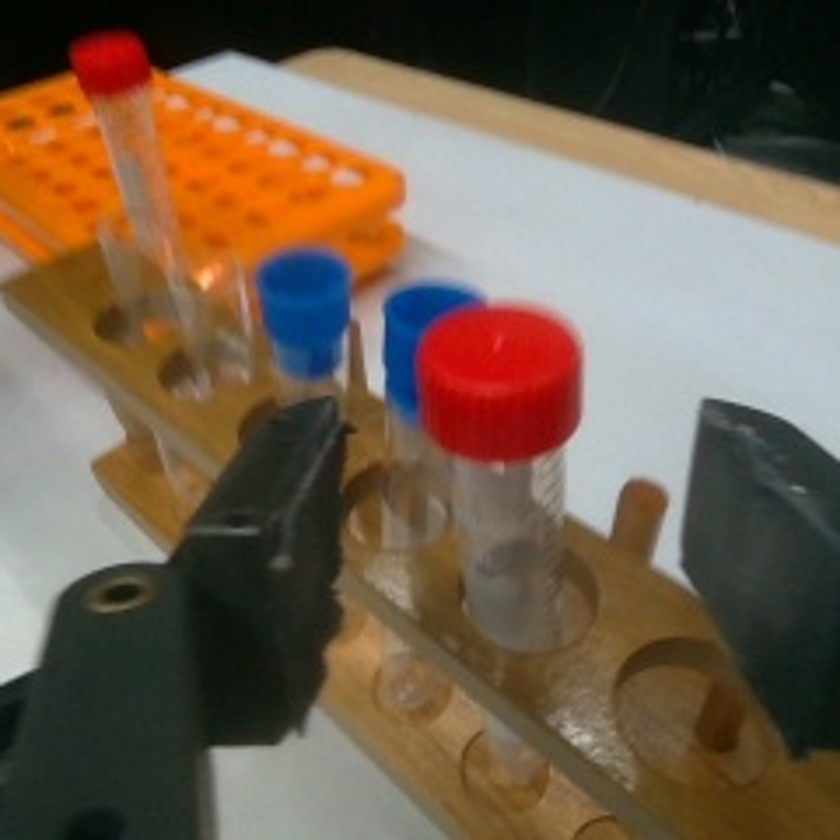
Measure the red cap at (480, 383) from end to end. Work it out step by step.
Actual span ≈ 1.9 cm
Edge pixels: (421, 383), (579, 383)
Span in the image = 579 - 421 = 158 px
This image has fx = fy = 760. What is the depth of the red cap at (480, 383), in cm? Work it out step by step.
Depth = focal length · actual span / span in the image = 760 · 1.9 / 158 = 9.1 cm
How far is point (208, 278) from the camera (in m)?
0.153
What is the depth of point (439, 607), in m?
0.123
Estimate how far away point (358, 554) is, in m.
0.131
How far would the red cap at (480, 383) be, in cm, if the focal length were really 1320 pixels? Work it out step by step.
Depth = focal length · actual span / span in the image = 1320 · 1.9 / 158 = 15.9 cm
